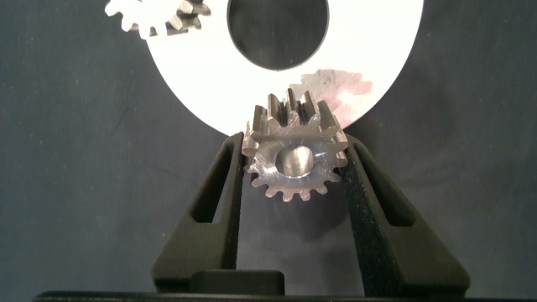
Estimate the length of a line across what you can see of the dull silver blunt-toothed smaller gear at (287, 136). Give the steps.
Actual size ≈ 4.4 cm
Edges: (269, 95), (311, 189)
Size in pixels = √((311 - 269)² + (189 - 95)²) = 103 px
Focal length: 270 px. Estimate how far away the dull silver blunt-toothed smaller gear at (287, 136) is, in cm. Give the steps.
Depth = focal length × actual size / size in pixels = 270 × 4.4 / 103 = 11.5 cm
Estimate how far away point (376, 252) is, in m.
0.08
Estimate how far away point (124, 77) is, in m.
0.16
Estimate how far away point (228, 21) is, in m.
0.14
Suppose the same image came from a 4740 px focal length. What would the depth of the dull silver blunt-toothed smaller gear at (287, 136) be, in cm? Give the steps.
Depth = focal length × actual size / size in pixels = 4740 × 4.4 / 103 = 202.5 cm
